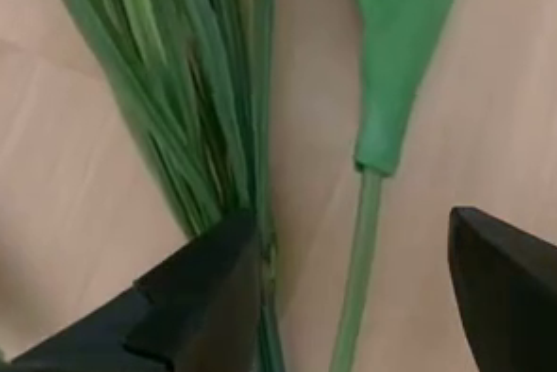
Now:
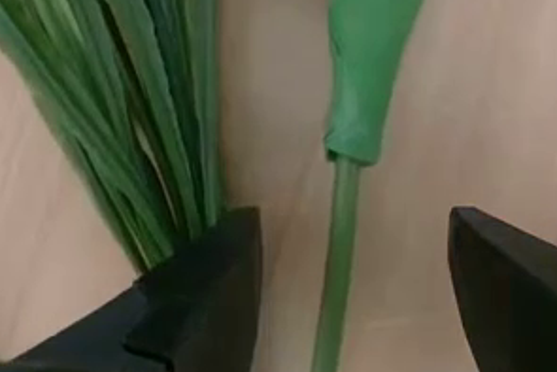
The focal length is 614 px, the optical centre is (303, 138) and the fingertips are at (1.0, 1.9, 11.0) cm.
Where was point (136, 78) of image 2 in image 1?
[201, 98]
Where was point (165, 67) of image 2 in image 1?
[232, 87]
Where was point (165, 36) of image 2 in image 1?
[233, 65]
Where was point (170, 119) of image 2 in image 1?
[234, 129]
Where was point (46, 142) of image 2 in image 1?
[124, 146]
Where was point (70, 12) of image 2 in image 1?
[161, 43]
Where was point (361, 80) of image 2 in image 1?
[385, 106]
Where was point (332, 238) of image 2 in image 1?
[356, 237]
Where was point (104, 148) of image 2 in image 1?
[179, 149]
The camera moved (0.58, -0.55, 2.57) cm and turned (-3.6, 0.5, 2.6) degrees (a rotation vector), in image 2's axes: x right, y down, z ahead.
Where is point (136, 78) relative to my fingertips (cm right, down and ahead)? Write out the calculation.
Match in image 1: (201, 98)
Lens distortion: small
Corrected for the turn = (201, 98) rotated by (3.6, -0.5, -2.6) degrees = (192, 64)
Parallax in x = 192 - 136 = 56 px
Pixels from centre = 192 - 303 = -111 px
Depth = (focal length * move right - pixels from centre * move ahead) / parallax = (614 * 0.58 - (-111) * 2.57) / 56 = (356.12 - (-285.27)) / 56 = 641.39 / 56 = 11.5 cm
Right of the camera = (x - centre x) * depth / focal length = (136 - 303) * 11.5 / 614 = -3.1 cm
Down from the camera = (y - centre y) * depth / focal length = (78 - 138) * 11.5 / 614 = -1.1 cm
Offset = (right, down, depth) - fingertips = (-3.1, -1.1, 11.5) - (1.0, 1.9, 11.0) = (-4.1, -3.0, 0.5) cm
Would the fingertips close on that exact spot? no
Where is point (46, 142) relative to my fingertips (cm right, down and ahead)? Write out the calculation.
Match in image 1: (124, 146)
Lens distortion: small
Corrected for the turn = (124, 146) rotated by (3.6, -0.5, -2.6) degrees = (118, 116)
Parallax in x = 118 - 46 = 72 px
Pixels from centre = 118 - 303 = -185 px
Depth = (focal length * move right - pixels from centre * move ahead) / parallax = (614 * 0.58 - (-185) * 2.57) / 72 = (356.12 - (-475.45)) / 72 = 831.57 / 72 = 11.5 cm
Right of the camera = (x - centre x) * depth / focal length = (46 - 303) * 11.5 / 614 = -4.8 cm
Down from the camera = (y - centre y) * depth / focal length = (142 - 138) * 11.5 / 614 = 0.1 cm
Offset = (right, down, depth) - fingertips = (-4.8, 0.1, 11.5) - (1.0, 1.9, 11.0) = (-5.8, -1.8, 0.5) cm
Would the fingertips close on that exact spot? no
